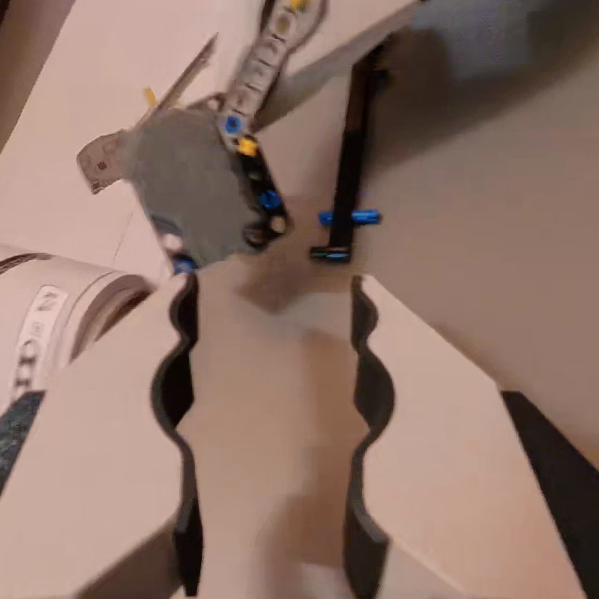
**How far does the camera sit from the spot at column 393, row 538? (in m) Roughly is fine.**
0.07

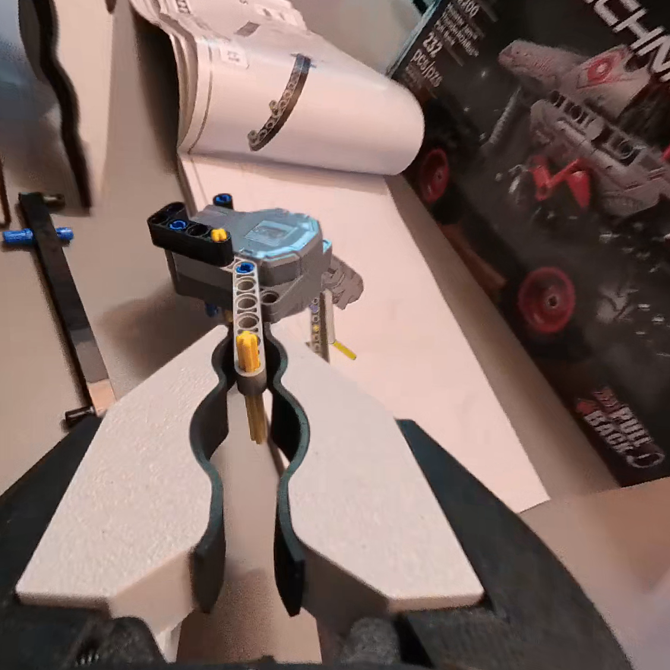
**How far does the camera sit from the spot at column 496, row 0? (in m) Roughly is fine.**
0.26

